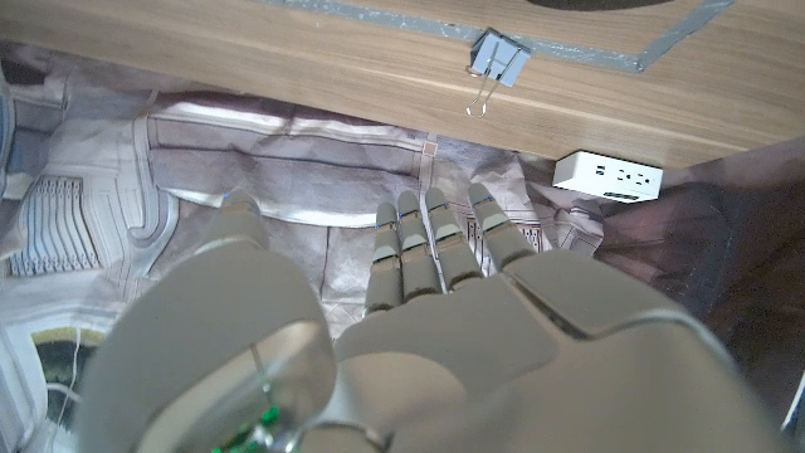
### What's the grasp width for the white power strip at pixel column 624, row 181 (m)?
0.064 meters

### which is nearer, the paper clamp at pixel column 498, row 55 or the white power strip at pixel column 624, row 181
the paper clamp

